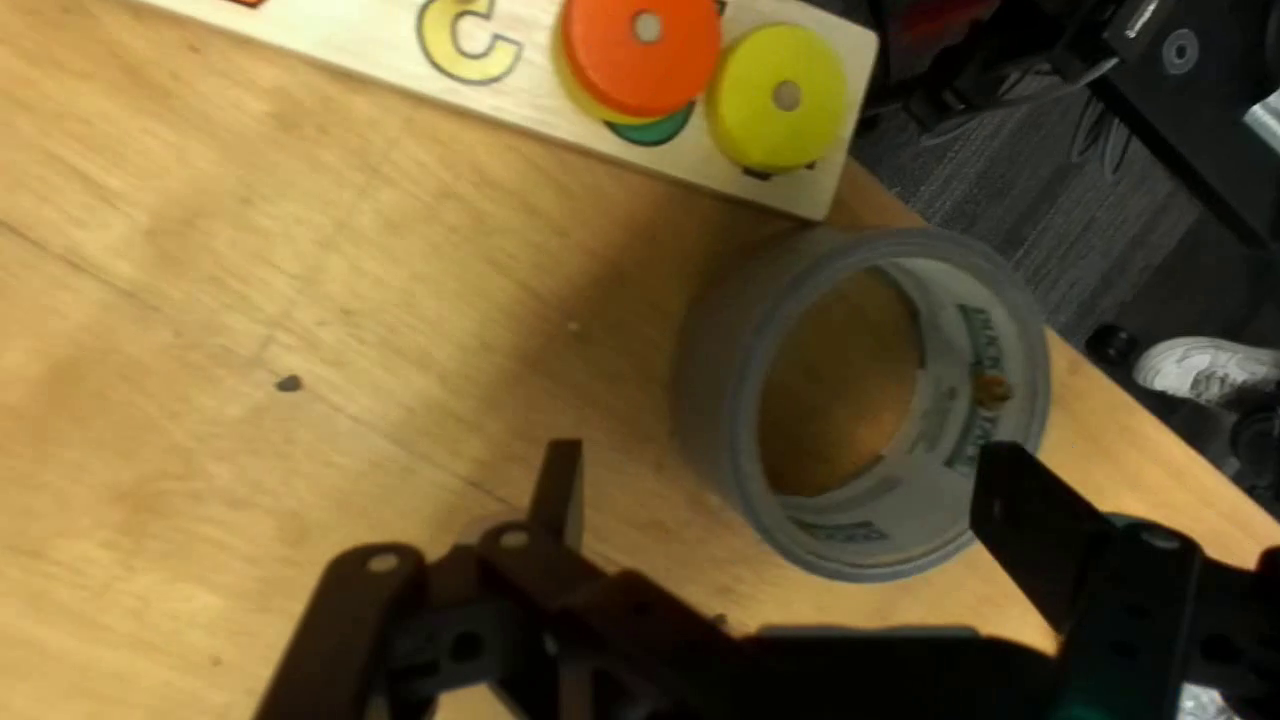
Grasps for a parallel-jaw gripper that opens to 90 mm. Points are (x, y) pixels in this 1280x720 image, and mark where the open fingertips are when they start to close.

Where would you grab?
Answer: [[873, 303], [922, 200]]

